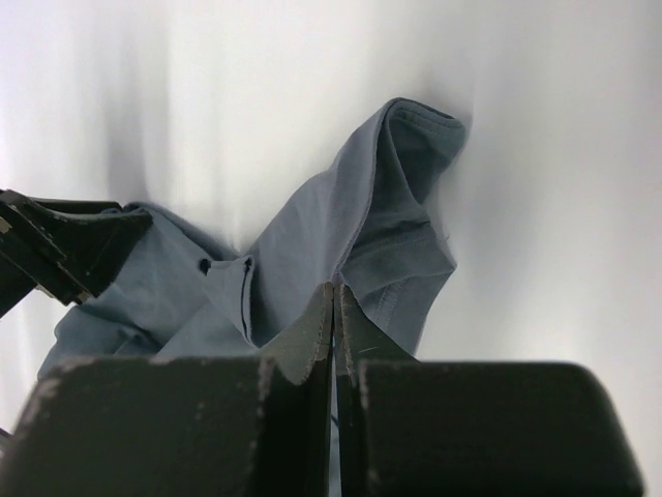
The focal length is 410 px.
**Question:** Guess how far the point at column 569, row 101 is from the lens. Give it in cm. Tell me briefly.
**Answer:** Roughly 23.7 centimeters.

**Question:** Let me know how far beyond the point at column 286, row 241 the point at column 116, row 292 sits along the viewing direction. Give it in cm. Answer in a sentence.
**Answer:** I'd say 10.9 centimeters.

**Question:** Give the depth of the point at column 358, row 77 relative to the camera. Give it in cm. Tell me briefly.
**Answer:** Close to 29.7 centimeters.

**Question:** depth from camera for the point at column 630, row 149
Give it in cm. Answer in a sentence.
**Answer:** It's about 22.5 centimeters away.

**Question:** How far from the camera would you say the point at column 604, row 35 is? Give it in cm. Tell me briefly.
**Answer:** 22.6 centimeters or so.

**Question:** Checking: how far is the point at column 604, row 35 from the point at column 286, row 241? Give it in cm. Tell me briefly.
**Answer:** Looks like 23.9 centimeters.

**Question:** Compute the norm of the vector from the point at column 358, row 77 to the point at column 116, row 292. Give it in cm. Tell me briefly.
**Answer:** 32.0 centimeters or so.

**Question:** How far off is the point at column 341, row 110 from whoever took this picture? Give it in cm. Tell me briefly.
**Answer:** Approximately 30.5 centimeters.

